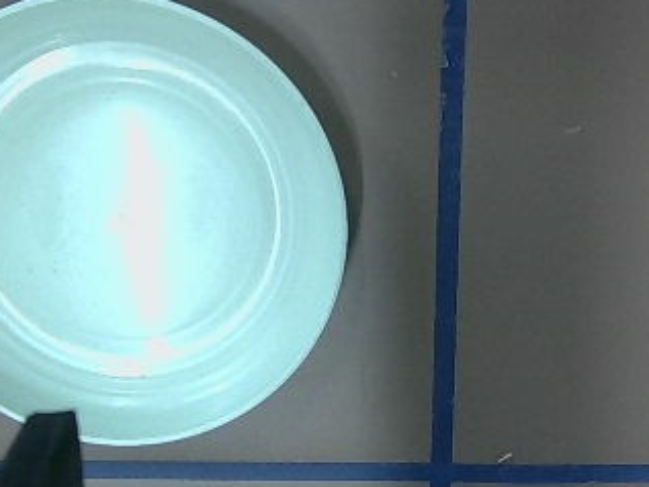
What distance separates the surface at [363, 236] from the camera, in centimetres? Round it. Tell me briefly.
The z-distance from the camera to the surface at [363, 236] is 43 centimetres.
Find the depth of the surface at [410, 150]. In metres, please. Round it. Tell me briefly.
From the lens, the surface at [410, 150] is about 0.41 metres away.
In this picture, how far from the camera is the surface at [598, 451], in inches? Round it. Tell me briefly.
The surface at [598, 451] has a depth from the camera of 18 inches.
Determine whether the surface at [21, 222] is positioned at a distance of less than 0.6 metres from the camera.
Yes.
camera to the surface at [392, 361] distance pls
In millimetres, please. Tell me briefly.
From where the picture was taken, the surface at [392, 361] is about 444 millimetres away.
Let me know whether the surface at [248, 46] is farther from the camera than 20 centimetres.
Yes.
